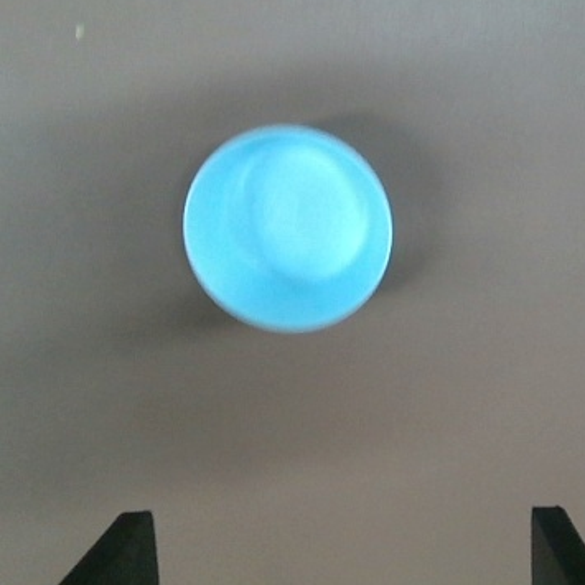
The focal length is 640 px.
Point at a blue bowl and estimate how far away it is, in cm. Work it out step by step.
Location: (289, 223)
Endpoints: (183, 229), (391, 229)
Apparent span = 391 - 183 = 208 px
Physical span: about 12.1 cm
Distance from the camera = focal length * physical span / apparent span = 640 * 12.1 / 208 = 37.2 cm
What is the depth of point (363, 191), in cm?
39.0
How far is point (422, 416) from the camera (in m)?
0.461
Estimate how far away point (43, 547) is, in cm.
49.9
